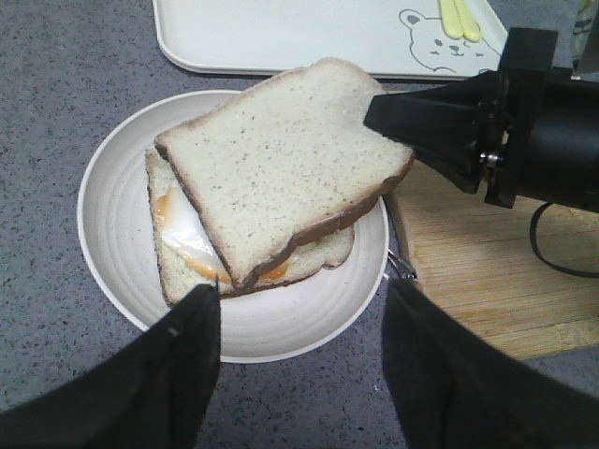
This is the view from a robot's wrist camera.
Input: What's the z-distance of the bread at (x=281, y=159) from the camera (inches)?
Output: Approximately 10.3 inches.
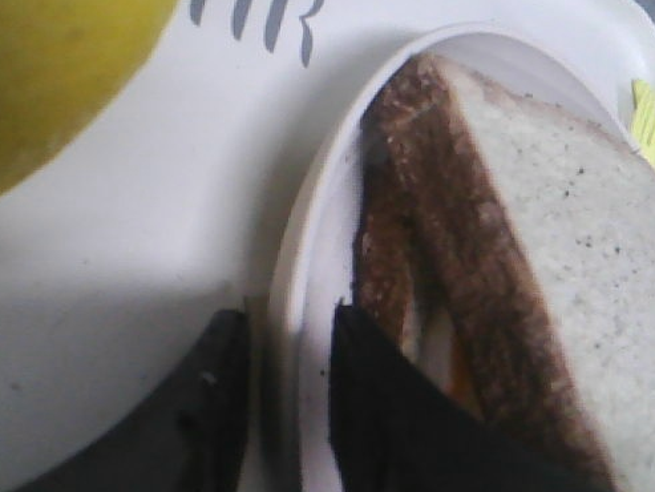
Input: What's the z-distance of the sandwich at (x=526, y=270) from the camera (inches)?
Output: Approximately 5.1 inches.
